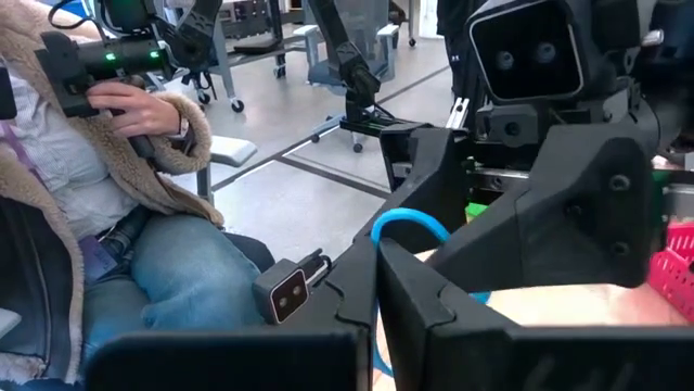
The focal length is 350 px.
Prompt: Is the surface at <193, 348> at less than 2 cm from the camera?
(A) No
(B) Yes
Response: (A)

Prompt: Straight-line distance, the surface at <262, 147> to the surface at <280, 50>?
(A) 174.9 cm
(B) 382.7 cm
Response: (A)

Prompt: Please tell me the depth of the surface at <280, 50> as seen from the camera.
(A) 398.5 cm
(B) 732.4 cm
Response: (A)

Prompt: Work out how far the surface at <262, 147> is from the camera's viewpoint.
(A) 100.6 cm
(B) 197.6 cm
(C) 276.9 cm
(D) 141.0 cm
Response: (C)

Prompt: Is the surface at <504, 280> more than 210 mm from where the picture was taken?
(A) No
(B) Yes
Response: (A)

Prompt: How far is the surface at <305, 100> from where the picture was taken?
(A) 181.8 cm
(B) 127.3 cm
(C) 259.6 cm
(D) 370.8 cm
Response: (D)

